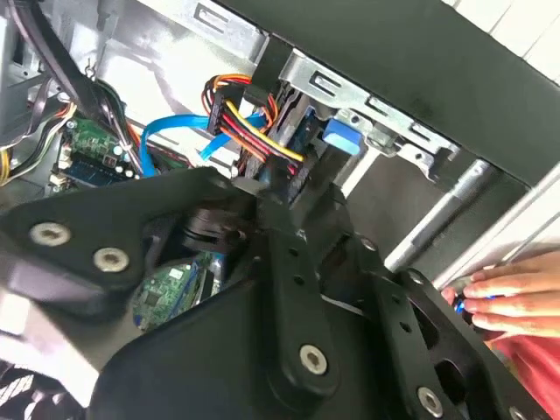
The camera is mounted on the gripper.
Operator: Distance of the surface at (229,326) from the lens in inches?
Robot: approximately 2.8in
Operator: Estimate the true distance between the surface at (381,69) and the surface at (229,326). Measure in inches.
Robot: approximately 4.1in
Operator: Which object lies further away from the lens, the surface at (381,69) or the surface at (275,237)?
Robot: the surface at (381,69)
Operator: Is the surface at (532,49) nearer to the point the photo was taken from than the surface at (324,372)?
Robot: no
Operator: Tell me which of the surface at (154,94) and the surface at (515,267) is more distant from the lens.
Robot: the surface at (515,267)
